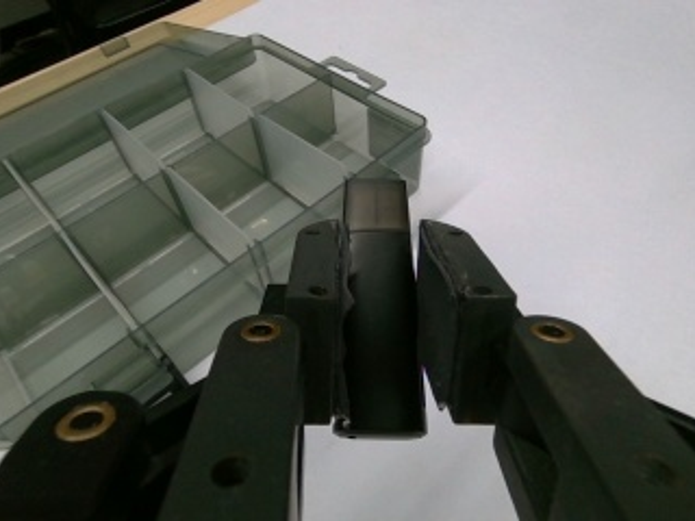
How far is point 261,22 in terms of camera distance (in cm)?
36.0

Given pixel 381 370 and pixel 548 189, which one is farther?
pixel 548 189

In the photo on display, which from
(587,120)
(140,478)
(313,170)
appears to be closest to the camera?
(140,478)

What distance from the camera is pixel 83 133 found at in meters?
0.231

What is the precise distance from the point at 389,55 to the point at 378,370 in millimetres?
281

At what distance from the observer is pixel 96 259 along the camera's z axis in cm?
20.1

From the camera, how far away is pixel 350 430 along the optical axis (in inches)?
3.45

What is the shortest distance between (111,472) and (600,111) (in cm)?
29.6

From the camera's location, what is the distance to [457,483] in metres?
0.154

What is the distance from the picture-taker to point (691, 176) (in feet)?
0.762

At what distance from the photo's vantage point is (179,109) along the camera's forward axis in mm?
262

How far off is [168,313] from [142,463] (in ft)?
0.333

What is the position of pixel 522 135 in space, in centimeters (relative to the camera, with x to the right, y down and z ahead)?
(9.7, -6.9, 26.0)

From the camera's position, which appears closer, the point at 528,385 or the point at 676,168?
the point at 528,385

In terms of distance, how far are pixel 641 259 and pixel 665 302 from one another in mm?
22

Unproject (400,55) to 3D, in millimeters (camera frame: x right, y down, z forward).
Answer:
(36, -139, 319)

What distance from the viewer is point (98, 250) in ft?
0.652

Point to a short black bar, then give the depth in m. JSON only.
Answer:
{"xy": [381, 326], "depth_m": 0.094}
